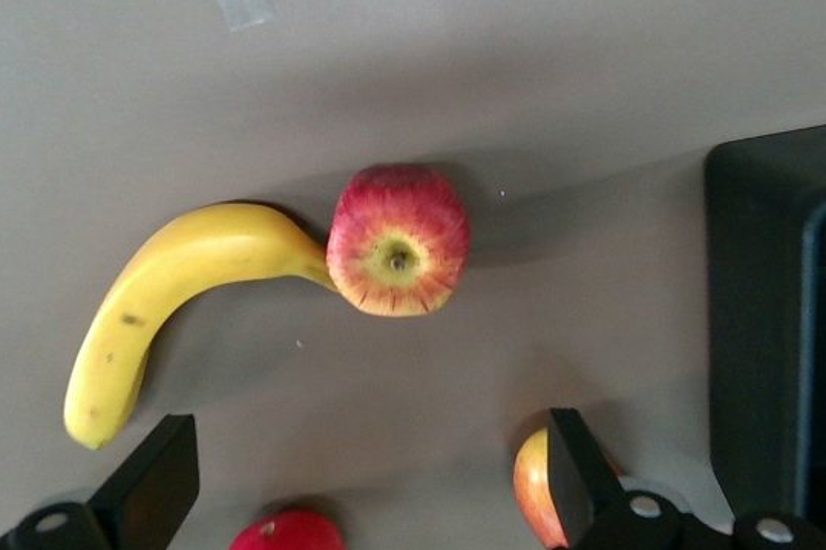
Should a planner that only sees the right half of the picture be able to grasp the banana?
No
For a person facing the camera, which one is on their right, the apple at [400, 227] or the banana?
The banana
